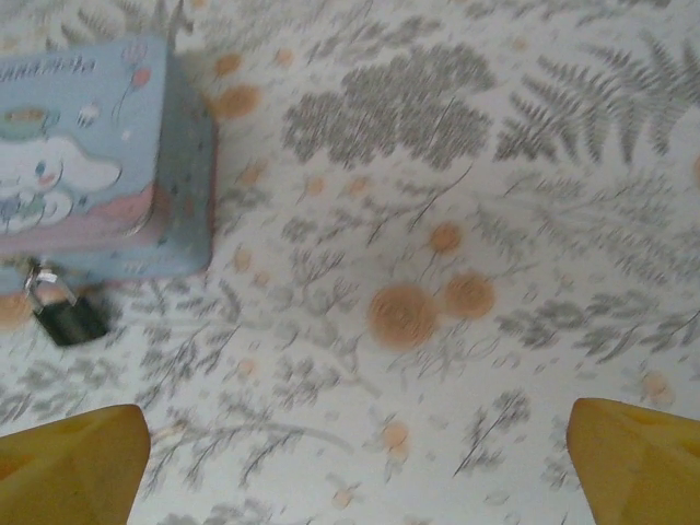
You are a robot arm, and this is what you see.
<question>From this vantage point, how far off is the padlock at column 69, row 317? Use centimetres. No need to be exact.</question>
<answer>About 25 cm</answer>
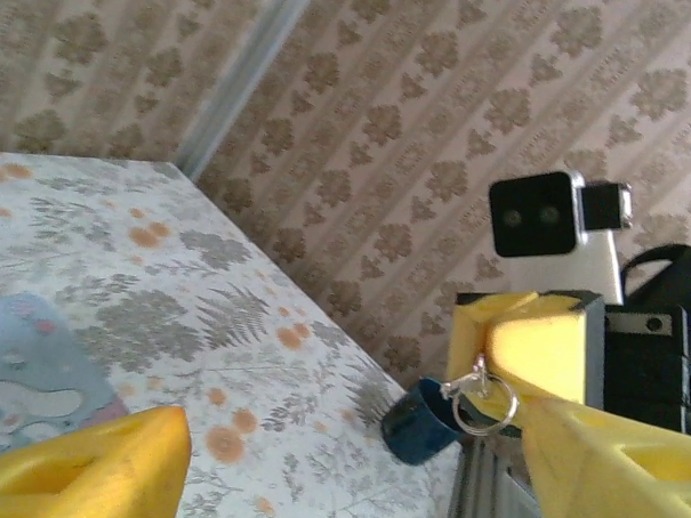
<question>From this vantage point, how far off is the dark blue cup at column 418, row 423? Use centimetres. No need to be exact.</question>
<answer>About 56 cm</answer>
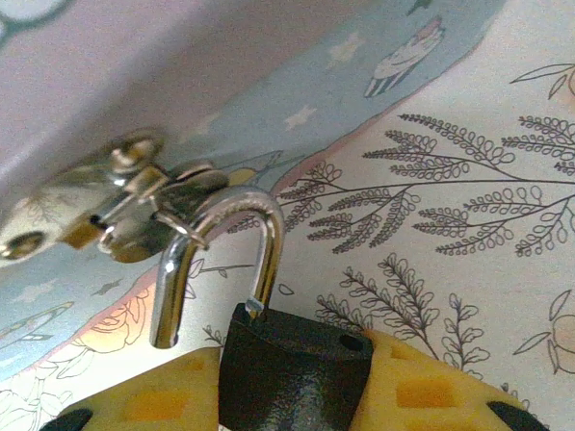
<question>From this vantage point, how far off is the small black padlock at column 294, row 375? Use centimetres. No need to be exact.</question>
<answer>About 8 cm</answer>
